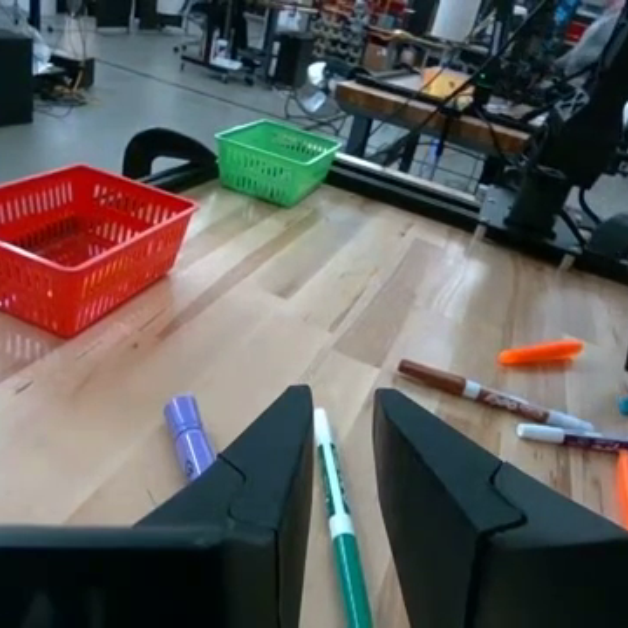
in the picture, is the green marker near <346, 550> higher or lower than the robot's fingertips lower
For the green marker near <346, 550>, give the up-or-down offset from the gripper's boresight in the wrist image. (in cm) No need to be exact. down: 13
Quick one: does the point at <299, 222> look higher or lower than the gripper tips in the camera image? higher
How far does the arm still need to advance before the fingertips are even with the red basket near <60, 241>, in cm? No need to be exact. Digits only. 34
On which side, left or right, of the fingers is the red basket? left
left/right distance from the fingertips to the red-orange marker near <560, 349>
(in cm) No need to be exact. right: 20
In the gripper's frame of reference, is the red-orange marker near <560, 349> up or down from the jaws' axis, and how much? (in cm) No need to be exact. down: 13
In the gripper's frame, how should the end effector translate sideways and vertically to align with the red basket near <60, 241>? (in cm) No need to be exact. left: 20, down: 4
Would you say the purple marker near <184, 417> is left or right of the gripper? left
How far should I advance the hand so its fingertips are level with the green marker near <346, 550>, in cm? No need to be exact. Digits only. 10
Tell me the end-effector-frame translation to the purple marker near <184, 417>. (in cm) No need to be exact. left: 7, down: 9, forward: 16
